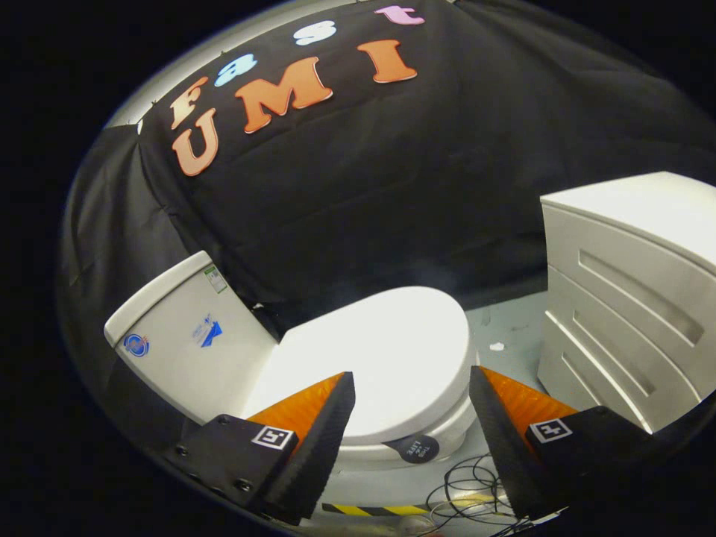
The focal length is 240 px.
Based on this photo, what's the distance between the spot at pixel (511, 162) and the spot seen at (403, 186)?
approx. 45.6 cm
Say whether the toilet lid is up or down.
The toilet lid is down.
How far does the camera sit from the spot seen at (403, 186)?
approx. 88.1 cm
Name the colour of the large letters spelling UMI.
The letters spelling UMI are orange.
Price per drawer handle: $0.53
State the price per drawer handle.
The price per drawer handle is $0.53.
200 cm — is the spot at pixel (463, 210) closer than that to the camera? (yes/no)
yes
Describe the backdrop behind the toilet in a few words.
Black fabric-like sheeting with letters above
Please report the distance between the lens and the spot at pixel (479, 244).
approx. 95.6 cm
